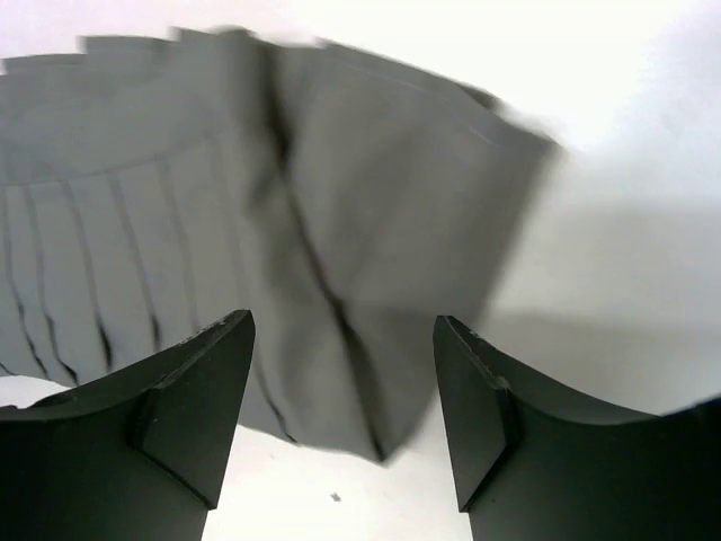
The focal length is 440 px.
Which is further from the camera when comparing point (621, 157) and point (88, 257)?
point (88, 257)

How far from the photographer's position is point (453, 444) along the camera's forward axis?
0.395 ft

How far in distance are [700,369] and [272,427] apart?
18.9 cm

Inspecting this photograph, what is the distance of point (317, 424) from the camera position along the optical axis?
0.214 meters

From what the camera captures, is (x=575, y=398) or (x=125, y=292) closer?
(x=575, y=398)

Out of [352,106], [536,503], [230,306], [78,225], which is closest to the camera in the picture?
[536,503]

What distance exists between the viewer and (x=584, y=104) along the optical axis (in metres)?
0.161

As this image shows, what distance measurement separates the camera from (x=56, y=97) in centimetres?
25.4

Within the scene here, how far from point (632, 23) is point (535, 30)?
0.103 ft

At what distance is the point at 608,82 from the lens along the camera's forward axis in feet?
0.513

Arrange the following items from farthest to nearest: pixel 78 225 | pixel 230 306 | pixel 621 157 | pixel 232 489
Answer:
pixel 232 489, pixel 78 225, pixel 230 306, pixel 621 157

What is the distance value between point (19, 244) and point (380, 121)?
0.839 ft

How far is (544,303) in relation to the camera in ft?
0.603

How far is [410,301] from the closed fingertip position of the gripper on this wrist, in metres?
0.059

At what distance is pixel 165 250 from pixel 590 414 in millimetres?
222

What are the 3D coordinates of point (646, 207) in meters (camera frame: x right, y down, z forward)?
(0.104, -0.025, 0.160)

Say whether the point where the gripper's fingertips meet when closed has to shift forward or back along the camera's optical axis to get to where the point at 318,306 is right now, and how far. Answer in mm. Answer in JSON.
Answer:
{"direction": "forward", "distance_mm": 60}

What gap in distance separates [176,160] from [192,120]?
0.023 metres

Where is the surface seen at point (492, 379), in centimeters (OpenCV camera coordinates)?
(2.7, 2.1, 9.1)

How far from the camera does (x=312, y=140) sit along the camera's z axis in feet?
0.629

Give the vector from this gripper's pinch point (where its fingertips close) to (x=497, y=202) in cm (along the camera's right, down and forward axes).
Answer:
(5.9, -4.6, 2.2)

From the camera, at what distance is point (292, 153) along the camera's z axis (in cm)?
20.0

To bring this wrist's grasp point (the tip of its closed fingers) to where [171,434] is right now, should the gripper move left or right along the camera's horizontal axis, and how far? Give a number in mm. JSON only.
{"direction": "left", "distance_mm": 32}

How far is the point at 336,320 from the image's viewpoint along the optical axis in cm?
21.3

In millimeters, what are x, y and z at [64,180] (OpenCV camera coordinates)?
(-171, -56, 253)

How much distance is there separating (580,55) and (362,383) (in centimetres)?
16.3
